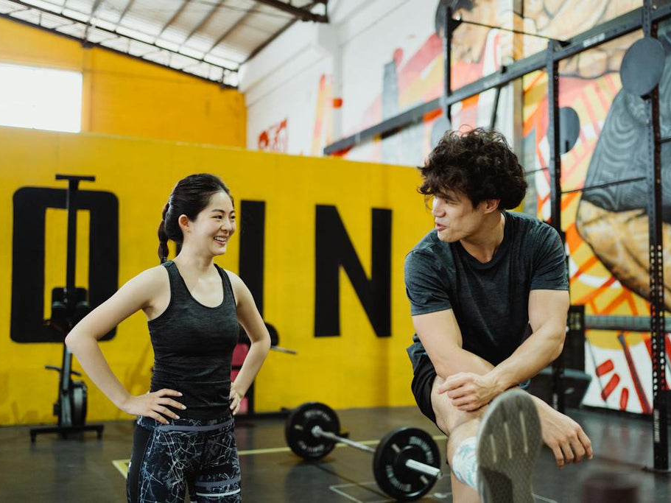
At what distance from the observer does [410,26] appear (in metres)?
8.74

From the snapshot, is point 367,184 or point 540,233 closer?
point 540,233

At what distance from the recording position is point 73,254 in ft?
14.6

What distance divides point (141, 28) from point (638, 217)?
10.4m

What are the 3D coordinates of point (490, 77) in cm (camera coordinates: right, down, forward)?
(129, -145, 589)

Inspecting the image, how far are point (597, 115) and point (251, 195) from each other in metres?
2.99

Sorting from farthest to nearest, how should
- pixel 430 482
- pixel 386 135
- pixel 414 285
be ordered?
1. pixel 386 135
2. pixel 430 482
3. pixel 414 285

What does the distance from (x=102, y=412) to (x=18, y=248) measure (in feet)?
4.32

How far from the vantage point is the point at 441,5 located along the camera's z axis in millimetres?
8018

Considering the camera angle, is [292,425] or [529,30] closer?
[292,425]

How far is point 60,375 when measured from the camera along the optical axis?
192 inches

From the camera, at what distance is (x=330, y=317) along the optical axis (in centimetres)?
588

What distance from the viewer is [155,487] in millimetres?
1628

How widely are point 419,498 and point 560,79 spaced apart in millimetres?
4554

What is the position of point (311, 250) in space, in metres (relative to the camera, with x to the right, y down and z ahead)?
(-0.20, -0.01, 5.85)

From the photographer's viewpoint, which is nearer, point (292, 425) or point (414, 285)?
point (414, 285)

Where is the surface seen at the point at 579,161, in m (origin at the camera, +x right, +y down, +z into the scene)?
(2.12, -0.78, 6.13)

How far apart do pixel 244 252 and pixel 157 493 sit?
4025 mm

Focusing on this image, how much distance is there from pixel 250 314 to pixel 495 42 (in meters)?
6.14

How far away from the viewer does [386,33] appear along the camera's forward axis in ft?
30.6

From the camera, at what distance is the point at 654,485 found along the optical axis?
3.47 metres

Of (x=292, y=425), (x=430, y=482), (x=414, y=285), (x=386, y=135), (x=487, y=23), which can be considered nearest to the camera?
(x=414, y=285)

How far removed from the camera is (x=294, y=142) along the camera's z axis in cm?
1202
